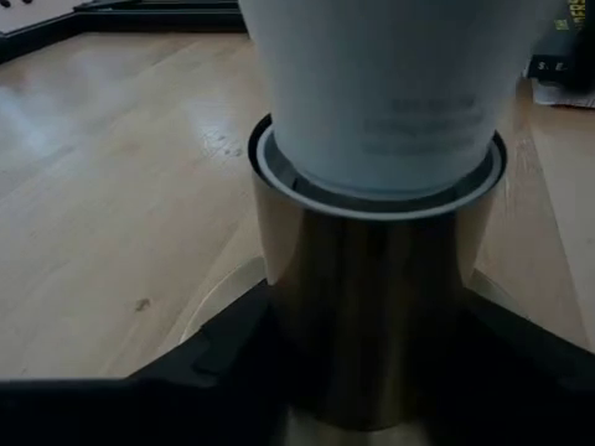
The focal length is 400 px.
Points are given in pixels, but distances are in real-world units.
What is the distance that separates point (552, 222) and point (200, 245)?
14.8 centimetres

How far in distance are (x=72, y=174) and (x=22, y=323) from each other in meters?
0.106

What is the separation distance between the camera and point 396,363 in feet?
0.254

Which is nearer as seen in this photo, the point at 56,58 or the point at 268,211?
the point at 268,211

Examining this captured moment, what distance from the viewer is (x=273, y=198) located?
0.063 m

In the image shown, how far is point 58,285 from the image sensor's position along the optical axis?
163 mm

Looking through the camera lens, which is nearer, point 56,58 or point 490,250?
point 490,250

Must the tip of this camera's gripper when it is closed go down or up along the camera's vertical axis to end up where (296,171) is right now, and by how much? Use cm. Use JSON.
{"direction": "up", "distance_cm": 2.8}

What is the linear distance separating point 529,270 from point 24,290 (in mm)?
194

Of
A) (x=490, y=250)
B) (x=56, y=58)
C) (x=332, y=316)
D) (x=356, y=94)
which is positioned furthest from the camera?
(x=56, y=58)

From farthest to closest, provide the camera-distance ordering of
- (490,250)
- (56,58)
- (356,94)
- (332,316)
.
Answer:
(56,58) > (490,250) > (332,316) > (356,94)

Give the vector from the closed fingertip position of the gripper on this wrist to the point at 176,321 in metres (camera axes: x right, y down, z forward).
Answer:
(-0.058, 0.014, 0.033)

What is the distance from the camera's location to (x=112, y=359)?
0.132 metres

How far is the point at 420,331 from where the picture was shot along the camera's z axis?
73 mm

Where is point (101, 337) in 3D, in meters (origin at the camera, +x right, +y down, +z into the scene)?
(-0.067, 0.039, 0.140)

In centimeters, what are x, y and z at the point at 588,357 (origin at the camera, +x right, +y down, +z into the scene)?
(4.7, 2.2, 6.2)

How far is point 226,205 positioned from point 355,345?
0.132 m

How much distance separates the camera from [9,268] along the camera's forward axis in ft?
0.569

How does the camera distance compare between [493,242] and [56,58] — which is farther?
[56,58]

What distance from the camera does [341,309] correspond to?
6.8 centimetres

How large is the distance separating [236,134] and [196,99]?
2.76 inches

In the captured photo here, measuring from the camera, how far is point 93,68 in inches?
14.91

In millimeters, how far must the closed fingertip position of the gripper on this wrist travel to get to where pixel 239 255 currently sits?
69

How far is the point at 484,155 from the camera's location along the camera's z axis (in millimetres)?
62

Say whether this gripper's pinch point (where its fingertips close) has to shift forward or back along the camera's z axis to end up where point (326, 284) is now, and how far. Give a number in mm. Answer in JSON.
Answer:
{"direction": "back", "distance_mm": 43}

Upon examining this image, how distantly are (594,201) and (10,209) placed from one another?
27.8 cm

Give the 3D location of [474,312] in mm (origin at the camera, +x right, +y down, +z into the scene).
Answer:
(36, 18, 80)
